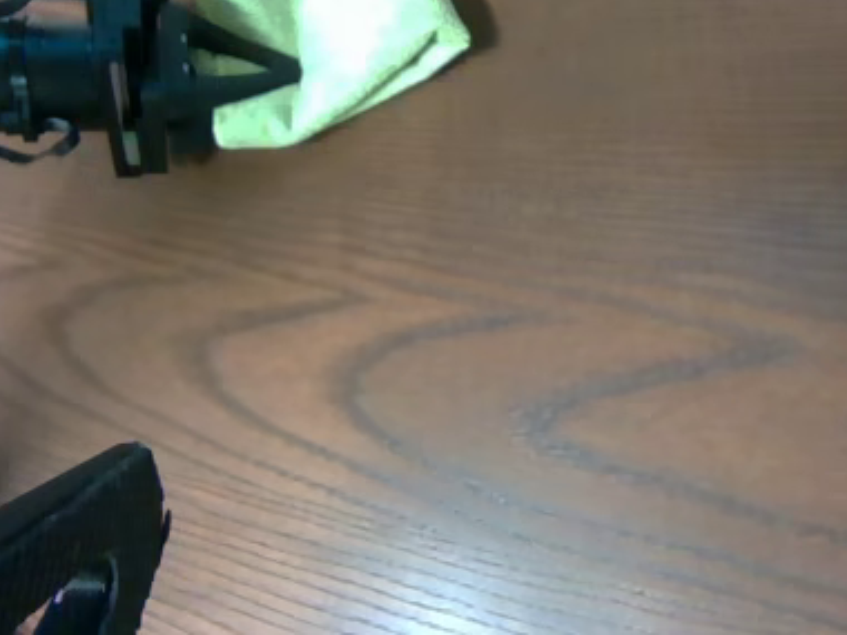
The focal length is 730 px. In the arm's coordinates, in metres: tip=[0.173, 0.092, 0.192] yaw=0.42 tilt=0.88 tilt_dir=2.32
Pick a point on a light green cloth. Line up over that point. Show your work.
Light green cloth: pixel (346, 7)
Going straight down, the gripper lands at: (696, 517)
Error right in the picture ~ -0.150 m
Error up in the picture ~ 0.245 m
Picture right, in the arm's axes = (cos(yaw), sin(yaw)) = (cos(0.42), sin(0.42)) = (0.913, 0.408)
Picture up, in the arm's axes = (-sin(yaw), cos(yaw)) = (-0.408, 0.913)
Move = error right * picture right + error up * picture up = -0.150 * (0.913, 0.408) + 0.245 * (-0.408, 0.913) = (-0.237, 0.162) m
New position = tip + move = (0.173, 0.092) + (-0.237, 0.162) = (-0.064, 0.254) m
Distance to move = sqrt((-0.237)**2 + 0.162**2) = 0.287 m
Lined up already (within 0.02 m)? 0.287 >= 0.02, so no
